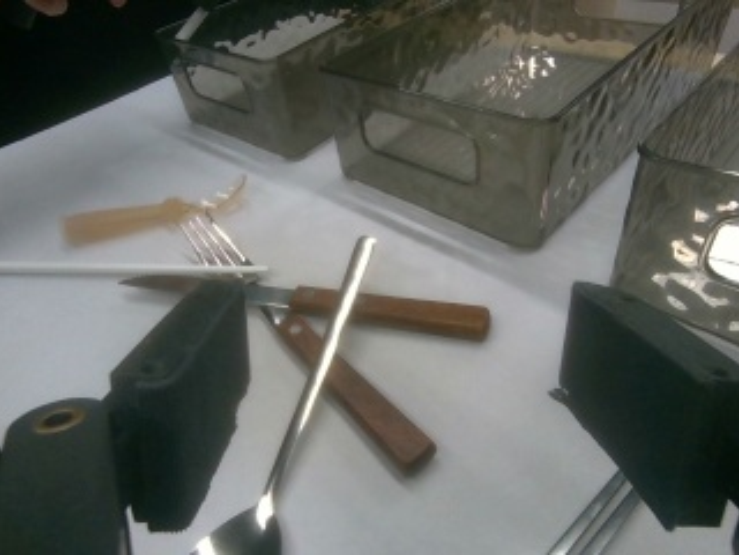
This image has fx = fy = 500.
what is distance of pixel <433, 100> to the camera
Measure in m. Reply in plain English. The range from the camera to pixel <433, 100> is 0.249 metres.
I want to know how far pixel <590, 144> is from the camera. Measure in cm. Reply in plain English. The camera sees pixel <590, 144> at a depth of 26.2 centimetres.
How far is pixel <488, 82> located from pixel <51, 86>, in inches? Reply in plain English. The distance separating pixel <488, 82> and pixel <51, 86> is roughly 34.9 inches.
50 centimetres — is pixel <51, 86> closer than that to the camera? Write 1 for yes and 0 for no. 0
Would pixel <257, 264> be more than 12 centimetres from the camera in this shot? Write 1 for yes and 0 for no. 1
